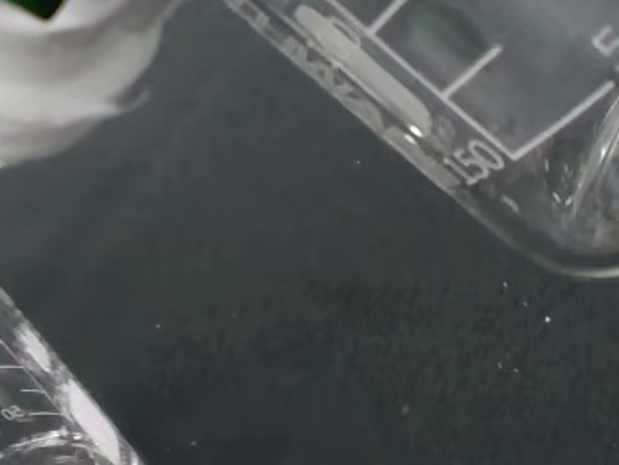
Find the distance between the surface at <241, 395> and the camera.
It's 26.1 centimetres away.
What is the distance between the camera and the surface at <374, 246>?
About 28.3 centimetres.
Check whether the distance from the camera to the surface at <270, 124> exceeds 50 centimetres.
no
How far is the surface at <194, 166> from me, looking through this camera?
Around 35.0 centimetres.
